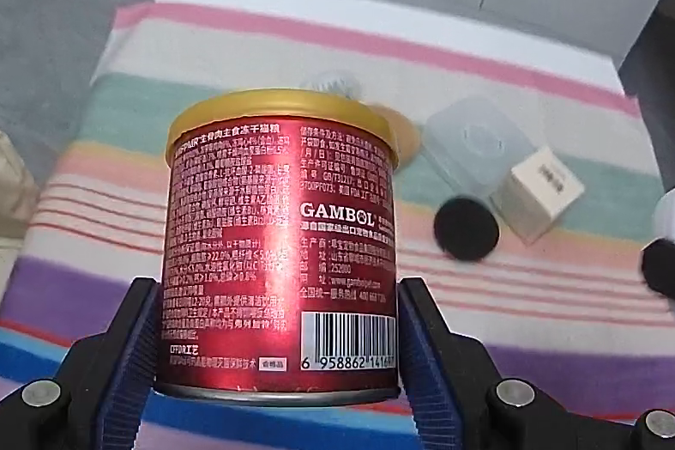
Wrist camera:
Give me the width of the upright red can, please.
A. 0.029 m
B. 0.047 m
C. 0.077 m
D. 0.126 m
B. 0.047 m
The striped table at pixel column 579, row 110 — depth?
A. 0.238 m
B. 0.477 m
B. 0.477 m
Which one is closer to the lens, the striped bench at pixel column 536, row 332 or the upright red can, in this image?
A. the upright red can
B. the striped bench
A. the upright red can
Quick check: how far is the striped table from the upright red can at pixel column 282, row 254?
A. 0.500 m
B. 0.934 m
A. 0.500 m
